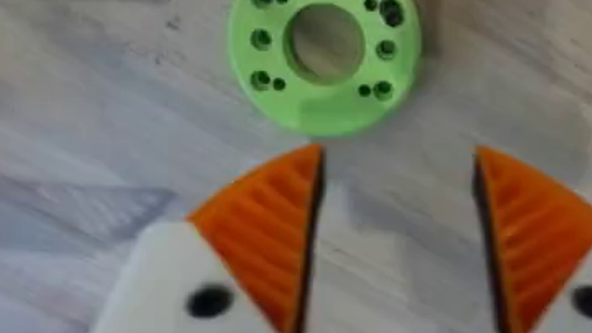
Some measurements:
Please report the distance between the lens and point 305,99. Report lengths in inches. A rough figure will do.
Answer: 11in
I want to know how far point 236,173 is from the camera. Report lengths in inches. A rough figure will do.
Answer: 13in
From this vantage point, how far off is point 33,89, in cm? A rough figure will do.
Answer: 33cm
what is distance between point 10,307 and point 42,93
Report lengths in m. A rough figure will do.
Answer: 0.15m
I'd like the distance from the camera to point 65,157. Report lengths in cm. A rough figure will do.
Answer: 34cm
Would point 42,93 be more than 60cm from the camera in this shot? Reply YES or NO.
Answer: NO
